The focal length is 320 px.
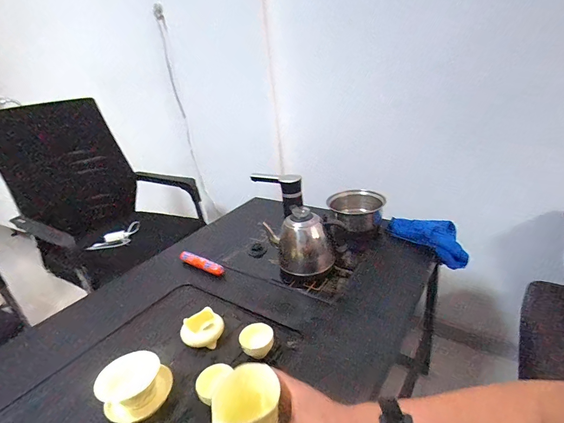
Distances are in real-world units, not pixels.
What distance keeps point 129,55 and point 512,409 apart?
2.176 m

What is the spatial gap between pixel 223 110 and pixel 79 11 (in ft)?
3.363

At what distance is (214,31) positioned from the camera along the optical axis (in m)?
1.382

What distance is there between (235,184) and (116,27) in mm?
1071

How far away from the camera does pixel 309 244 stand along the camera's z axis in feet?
2.602

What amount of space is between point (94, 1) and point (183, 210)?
3.727ft

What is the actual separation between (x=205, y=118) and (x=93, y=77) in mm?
1108

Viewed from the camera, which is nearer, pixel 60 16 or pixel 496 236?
pixel 496 236

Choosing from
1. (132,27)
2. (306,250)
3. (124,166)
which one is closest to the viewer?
(306,250)

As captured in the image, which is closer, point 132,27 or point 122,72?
point 132,27

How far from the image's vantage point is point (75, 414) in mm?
569

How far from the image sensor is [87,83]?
85.05 inches

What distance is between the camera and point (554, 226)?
87.0cm

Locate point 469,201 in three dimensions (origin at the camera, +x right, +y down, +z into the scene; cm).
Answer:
(52.9, -2.8, 91.4)

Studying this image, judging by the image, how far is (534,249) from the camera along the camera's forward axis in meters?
0.929

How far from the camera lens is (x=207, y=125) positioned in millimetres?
1573

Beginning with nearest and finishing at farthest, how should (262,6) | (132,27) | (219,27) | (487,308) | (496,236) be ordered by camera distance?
(496,236) < (487,308) < (262,6) < (219,27) < (132,27)

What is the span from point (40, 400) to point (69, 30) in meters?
2.047

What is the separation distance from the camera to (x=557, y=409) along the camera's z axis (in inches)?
12.38

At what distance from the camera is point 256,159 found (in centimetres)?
153.5

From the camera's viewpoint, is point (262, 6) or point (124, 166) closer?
point (262, 6)

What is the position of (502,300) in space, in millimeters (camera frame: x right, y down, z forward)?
(698, 282, 1027)

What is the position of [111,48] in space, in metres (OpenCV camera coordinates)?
(-0.980, -0.936, 1.856)
